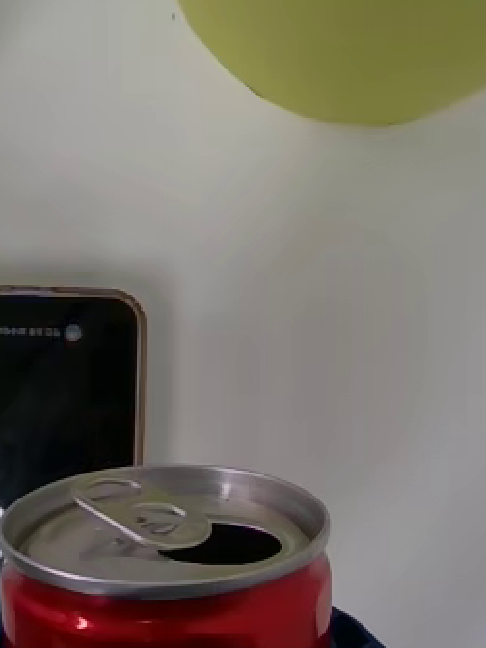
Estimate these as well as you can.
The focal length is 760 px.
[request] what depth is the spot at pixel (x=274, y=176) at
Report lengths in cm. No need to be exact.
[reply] 31
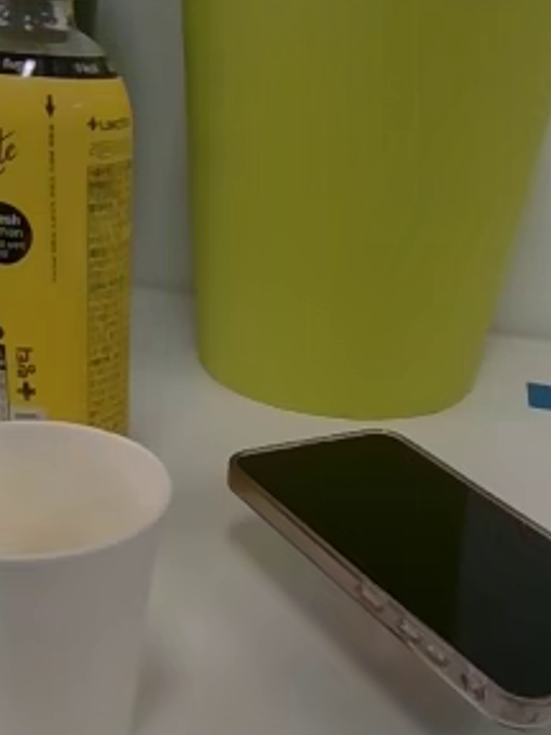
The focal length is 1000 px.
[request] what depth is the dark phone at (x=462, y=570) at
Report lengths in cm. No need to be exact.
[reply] 31
